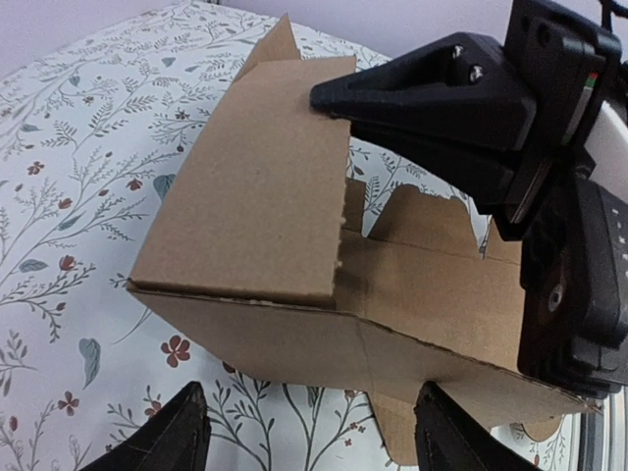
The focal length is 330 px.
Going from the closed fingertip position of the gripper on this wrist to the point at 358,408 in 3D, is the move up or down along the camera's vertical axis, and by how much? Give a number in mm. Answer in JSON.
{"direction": "down", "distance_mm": 44}

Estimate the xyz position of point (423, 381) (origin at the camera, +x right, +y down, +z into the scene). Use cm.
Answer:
(3.6, 4.8, 9.5)

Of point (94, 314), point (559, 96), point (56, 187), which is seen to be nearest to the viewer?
point (559, 96)

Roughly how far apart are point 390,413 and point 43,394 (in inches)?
7.43

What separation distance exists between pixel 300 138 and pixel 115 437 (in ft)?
0.531

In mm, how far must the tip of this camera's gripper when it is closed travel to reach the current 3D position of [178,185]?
80

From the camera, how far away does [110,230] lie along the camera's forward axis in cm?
19.5

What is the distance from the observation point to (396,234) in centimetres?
23.9

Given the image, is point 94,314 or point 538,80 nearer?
point 538,80

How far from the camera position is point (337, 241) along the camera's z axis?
0.259 ft

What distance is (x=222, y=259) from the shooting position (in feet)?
0.264

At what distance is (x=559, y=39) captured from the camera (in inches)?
2.65

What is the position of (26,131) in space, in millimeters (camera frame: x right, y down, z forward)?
(-274, -94, 231)

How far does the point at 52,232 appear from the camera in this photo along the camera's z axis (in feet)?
0.596

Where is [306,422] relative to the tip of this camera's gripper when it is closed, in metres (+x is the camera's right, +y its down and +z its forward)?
(-0.003, 0.046, 0.060)

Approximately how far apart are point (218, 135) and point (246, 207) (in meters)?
0.043

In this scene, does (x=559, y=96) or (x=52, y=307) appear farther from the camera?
(x=52, y=307)

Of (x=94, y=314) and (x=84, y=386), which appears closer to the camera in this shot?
(x=84, y=386)

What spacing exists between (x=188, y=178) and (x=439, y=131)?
85 millimetres

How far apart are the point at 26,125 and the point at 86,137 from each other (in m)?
0.086

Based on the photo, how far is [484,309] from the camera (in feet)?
0.683

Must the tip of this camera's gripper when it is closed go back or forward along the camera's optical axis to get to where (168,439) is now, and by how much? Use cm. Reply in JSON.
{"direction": "back", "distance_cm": 2.9}

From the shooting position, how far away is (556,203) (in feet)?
0.242

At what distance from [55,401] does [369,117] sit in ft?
0.657

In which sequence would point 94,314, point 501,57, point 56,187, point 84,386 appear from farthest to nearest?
point 56,187 → point 94,314 → point 84,386 → point 501,57

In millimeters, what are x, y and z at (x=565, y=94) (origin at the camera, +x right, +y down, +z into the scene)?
(78, -42, 77)

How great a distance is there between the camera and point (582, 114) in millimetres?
82
